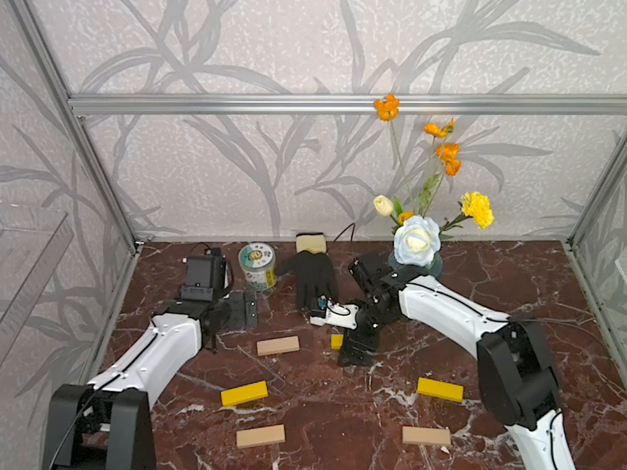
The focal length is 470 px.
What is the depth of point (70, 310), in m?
1.013
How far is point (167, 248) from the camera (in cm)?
122.8
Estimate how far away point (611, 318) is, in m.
1.130
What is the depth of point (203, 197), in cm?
117.1
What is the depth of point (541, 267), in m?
1.185
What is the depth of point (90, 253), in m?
1.091
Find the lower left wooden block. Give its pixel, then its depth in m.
(271, 434), 0.895 m
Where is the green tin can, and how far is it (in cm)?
(257, 260), 108.4 cm
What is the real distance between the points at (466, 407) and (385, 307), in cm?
32.6
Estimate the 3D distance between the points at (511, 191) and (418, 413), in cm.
61.1
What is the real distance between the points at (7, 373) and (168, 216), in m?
0.532
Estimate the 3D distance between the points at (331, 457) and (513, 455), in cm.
34.3
